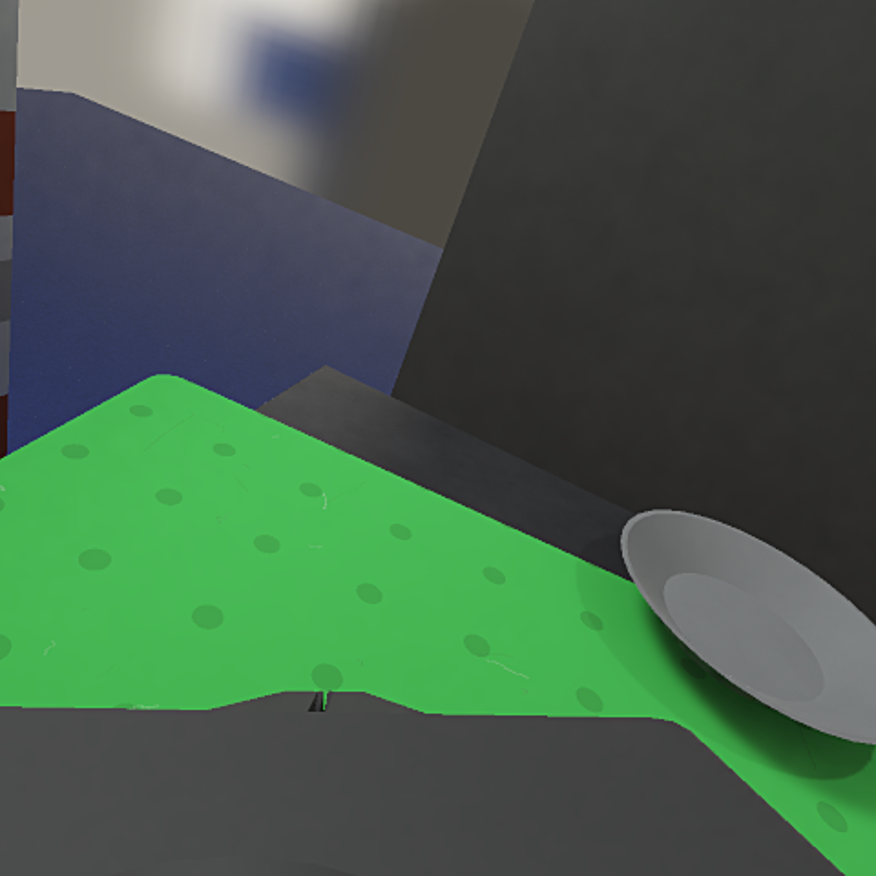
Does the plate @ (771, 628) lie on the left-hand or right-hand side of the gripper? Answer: Right.
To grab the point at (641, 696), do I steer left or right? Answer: Right.
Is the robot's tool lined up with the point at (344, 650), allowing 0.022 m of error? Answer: Yes.
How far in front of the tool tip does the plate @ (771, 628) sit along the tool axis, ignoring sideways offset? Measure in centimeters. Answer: About 16.7 cm.
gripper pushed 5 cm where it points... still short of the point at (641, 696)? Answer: Yes.
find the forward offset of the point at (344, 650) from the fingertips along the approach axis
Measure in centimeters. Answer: About 7.8 cm.
